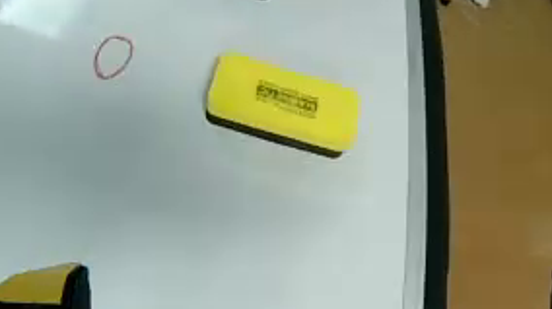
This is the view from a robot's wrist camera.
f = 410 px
Does a 4 inches opening suffice to grasp the yellow eraser at column 257, row 98 across its width? Reply YES or NO.
Answer:
YES
What's the overall length of the yellow eraser at column 257, row 98?
Answer:
4.2 inches
